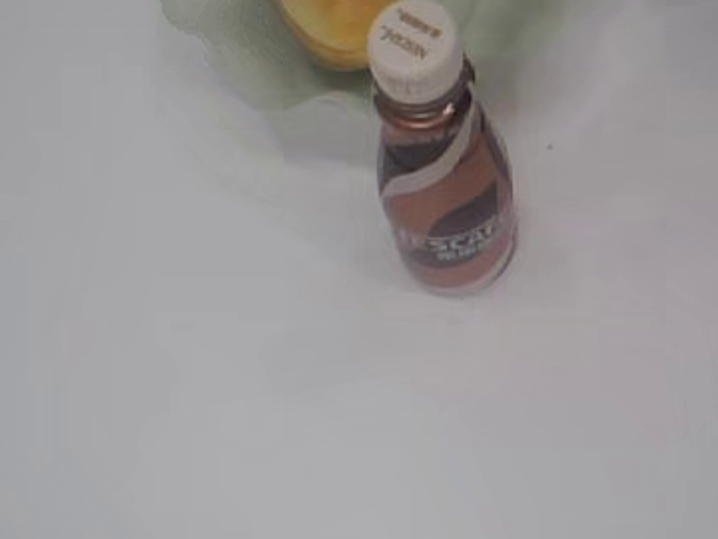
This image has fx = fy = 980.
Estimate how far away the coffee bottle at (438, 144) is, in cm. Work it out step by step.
Real size ≈ 4.7 cm
Endpoints: (379, 159), (495, 130)
Apparent size = √((495 − 379)² + (159 − 130)²) = 120 px
Depth = focal length × real size / apparent size = 980 × 4.7 / 120 = 38.4 cm
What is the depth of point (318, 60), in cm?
49.8
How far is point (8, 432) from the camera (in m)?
0.493
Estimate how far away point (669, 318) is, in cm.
46.0
